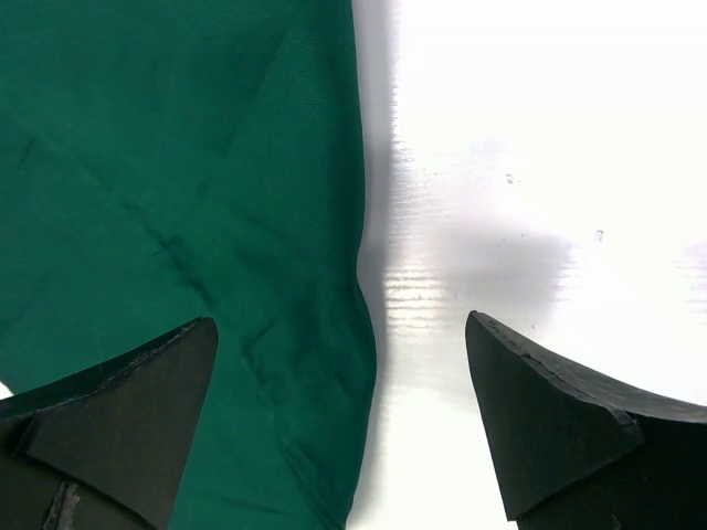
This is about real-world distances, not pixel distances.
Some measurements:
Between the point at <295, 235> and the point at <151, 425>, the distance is 5 inches.
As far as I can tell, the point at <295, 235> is 8 inches from the camera.
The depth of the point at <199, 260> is 9 inches.
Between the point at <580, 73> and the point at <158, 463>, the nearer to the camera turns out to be the point at <158, 463>.
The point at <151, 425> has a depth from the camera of 4 inches.
